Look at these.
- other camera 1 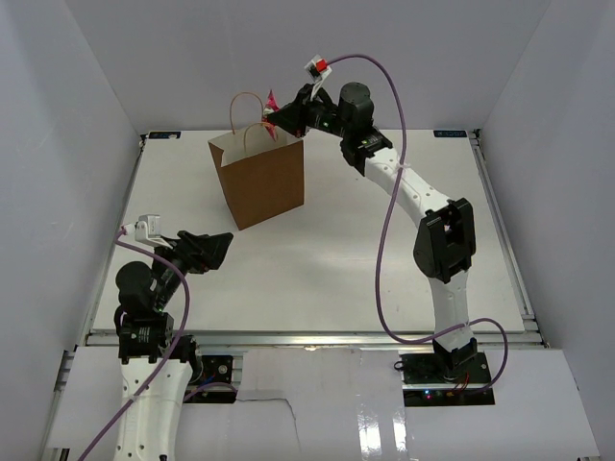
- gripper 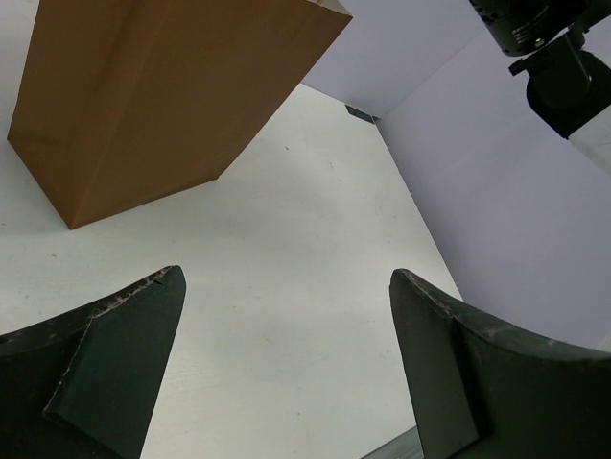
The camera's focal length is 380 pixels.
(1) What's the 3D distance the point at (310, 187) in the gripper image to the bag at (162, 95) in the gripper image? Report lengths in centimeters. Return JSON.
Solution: {"estimate_cm": 39.3}
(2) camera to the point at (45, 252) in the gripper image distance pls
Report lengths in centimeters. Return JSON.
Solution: {"estimate_cm": 33.2}
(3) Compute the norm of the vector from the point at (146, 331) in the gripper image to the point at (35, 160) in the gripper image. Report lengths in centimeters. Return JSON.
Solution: {"estimate_cm": 32.5}
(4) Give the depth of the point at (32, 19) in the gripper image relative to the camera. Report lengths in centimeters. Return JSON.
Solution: {"estimate_cm": 45.0}
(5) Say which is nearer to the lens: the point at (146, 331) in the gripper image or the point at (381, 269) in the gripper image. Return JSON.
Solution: {"estimate": "point at (146, 331) in the gripper image"}
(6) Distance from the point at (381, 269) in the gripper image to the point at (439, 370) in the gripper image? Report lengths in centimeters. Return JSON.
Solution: {"estimate_cm": 58.7}
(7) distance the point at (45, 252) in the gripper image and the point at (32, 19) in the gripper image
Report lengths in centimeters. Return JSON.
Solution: {"estimate_cm": 31.5}
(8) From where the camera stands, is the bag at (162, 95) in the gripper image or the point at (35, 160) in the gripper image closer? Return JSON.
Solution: {"estimate": "bag at (162, 95) in the gripper image"}
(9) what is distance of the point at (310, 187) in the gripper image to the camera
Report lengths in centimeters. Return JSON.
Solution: {"estimate_cm": 65.8}
